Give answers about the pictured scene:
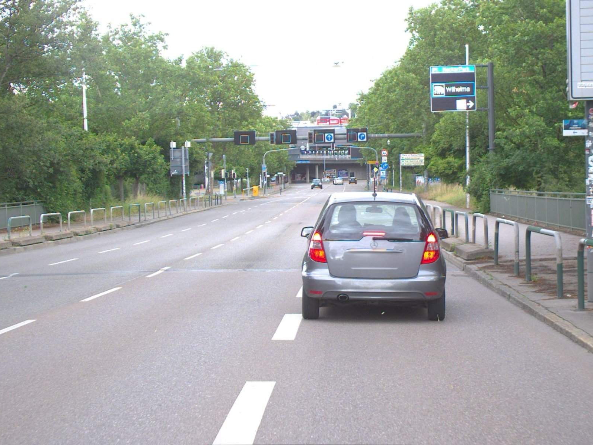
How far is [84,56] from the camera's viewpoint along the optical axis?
57.6 m

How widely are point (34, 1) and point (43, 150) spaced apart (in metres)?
6.68

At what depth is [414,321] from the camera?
15.3 metres

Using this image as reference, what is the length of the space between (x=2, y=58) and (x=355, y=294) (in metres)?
46.0

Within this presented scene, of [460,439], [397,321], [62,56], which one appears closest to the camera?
[460,439]

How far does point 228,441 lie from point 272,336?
5.74 meters

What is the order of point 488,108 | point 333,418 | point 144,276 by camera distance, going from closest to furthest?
1. point 333,418
2. point 144,276
3. point 488,108

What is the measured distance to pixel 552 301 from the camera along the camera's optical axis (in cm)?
1685

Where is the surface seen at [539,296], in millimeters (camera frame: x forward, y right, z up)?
(17756, 3404, -1026)

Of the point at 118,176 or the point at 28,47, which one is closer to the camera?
the point at 28,47

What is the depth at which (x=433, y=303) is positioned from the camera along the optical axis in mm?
14492

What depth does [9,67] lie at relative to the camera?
57699 millimetres

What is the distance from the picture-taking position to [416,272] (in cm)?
1436

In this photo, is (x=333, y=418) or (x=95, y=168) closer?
(x=333, y=418)

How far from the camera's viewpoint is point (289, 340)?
13.2 m

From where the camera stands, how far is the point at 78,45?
5761cm

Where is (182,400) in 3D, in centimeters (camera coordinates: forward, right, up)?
(942, -84, -131)

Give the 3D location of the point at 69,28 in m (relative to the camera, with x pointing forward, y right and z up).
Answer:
(57.21, -10.20, 8.68)

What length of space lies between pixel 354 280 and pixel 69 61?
4539cm

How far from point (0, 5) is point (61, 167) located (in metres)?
8.53

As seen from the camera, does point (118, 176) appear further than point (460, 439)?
Yes

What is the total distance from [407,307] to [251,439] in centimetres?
690

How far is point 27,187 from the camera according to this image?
60301mm
